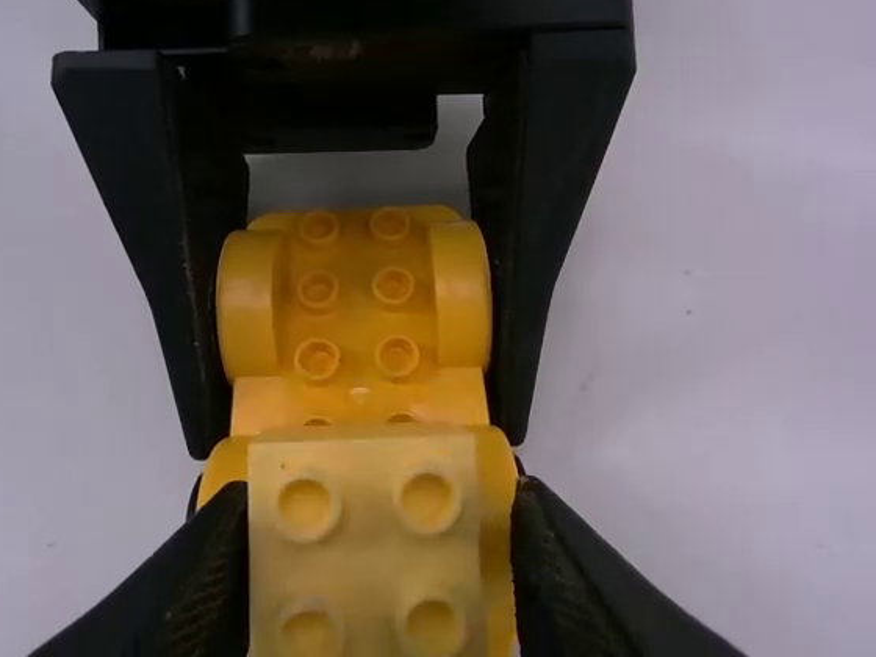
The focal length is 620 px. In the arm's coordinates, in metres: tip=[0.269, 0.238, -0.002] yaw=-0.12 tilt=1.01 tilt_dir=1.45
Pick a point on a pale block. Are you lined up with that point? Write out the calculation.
Pale block: pixel (365, 546)
Spot straight below the gripper: (385, 513)
Error right in the picture ≈ -0.003 m
Error up in the picture ≈ -0.006 m
Picture right, in the arm's axes = (cos(yaw), sin(yaw)) = (cos(-0.12), sin(-0.12)) = (0.993, -0.120)
Picture up, in the arm's axes = (-sin(yaw), cos(yaw)) = (0.120, 0.993)
Move = error right × picture right + error up × picture up = -0.003 × (0.993, -0.120) + (-0.006) × (0.120, 0.993) = (-0.004, -0.006) m
New position = tip + move = (0.269, 0.238) + (-0.004, -0.006) = (0.265, 0.232) m
Length of the move = √((-0.004)² + (-0.006)²) = 0.007 m
Lined up (within 0.02 m)? 0.007 < 0.02, so yes
